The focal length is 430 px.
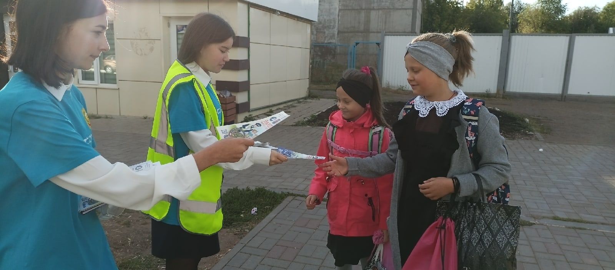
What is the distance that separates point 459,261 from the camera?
6.99 feet

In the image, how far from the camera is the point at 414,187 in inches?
91.9

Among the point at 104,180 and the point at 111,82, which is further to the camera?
the point at 111,82

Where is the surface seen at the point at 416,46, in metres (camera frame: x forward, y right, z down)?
(2.30, 0.58, -0.47)

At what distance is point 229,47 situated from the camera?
97.4 inches

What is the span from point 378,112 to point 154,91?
8.63 meters

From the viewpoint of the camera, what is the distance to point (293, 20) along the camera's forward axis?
12742mm

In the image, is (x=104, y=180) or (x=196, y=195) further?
(x=196, y=195)

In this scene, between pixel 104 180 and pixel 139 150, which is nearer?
pixel 104 180

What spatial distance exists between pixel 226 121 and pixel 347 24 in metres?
15.4

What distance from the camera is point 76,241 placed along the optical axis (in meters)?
1.58

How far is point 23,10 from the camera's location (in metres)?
1.49

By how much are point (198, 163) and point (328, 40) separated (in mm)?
22490

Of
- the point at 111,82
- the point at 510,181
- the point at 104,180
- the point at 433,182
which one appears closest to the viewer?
the point at 104,180

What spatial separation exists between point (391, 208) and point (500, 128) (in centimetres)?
845

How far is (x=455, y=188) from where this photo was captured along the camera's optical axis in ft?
7.03

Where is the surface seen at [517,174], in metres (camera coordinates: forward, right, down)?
(6.36, 3.09, 0.59)

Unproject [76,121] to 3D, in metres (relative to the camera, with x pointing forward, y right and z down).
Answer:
(1.66, -0.89, -0.05)

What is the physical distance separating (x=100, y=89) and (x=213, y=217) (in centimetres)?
971

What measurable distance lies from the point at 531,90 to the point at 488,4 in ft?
104

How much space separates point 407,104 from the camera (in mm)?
2475

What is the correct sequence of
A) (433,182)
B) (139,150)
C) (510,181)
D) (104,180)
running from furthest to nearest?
1. (139,150)
2. (510,181)
3. (433,182)
4. (104,180)

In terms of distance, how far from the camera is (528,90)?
1653cm
